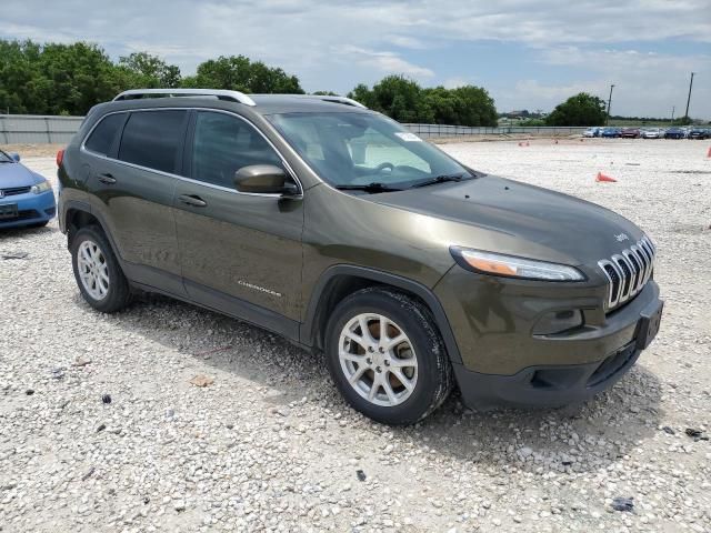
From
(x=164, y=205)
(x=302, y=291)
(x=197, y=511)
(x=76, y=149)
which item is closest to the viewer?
(x=197, y=511)

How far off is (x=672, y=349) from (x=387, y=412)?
254cm

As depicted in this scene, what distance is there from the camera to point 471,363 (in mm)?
3098

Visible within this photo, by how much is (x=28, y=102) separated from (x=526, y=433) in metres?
62.2

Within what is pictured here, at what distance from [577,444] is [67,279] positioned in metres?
5.41

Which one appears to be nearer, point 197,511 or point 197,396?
point 197,511

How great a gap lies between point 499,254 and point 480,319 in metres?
0.33

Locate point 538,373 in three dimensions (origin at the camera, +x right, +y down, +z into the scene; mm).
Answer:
(919, 539, 3074)

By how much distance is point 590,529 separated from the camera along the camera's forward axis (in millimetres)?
2715

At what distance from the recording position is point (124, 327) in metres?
5.09

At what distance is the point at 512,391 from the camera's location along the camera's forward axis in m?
3.06

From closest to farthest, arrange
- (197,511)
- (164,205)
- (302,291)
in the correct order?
(197,511)
(302,291)
(164,205)

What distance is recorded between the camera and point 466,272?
301 cm

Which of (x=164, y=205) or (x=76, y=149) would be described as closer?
(x=164, y=205)

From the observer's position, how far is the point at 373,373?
3488 millimetres

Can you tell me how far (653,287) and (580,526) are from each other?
168cm

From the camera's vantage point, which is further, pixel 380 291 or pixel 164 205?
pixel 164 205

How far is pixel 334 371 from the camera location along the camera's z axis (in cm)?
362

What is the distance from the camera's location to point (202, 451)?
331 centimetres

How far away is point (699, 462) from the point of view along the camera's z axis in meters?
3.20

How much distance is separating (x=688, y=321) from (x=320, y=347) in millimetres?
3346

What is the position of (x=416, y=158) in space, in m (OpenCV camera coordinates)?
(0.44, -0.78, 4.40)

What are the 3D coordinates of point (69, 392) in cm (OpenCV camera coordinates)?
(-185, 81, 395)
